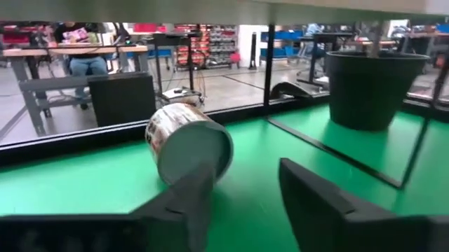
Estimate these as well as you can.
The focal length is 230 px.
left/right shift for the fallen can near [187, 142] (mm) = left by 41
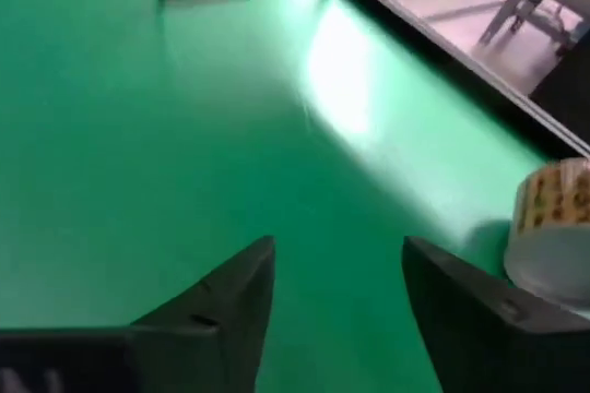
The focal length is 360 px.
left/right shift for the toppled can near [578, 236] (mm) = right by 126
